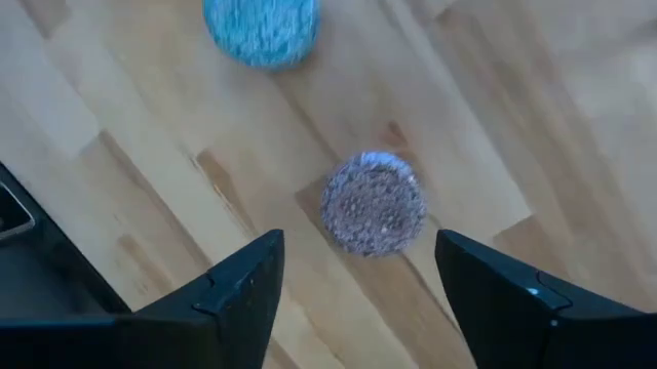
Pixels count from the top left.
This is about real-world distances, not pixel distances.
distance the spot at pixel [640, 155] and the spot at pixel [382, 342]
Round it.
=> 8 inches.
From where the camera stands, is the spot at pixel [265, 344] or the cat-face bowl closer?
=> I can't see the cat-face bowl here.
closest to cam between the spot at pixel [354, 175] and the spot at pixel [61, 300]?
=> The spot at pixel [354, 175].
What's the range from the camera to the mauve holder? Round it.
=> 8 inches.
